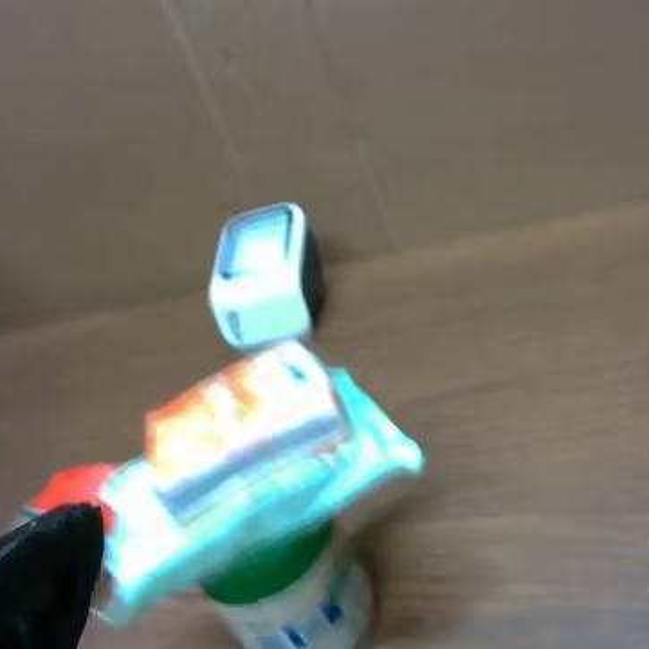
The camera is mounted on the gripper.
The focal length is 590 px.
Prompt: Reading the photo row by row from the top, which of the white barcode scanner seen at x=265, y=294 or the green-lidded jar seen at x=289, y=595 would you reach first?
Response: the white barcode scanner

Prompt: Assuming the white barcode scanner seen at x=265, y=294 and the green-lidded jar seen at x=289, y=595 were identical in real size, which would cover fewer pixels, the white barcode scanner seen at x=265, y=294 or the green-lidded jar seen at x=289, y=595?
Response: the white barcode scanner

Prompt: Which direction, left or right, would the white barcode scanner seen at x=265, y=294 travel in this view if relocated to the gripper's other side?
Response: right

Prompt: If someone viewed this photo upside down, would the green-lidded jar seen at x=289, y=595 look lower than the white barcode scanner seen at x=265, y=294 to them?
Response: no

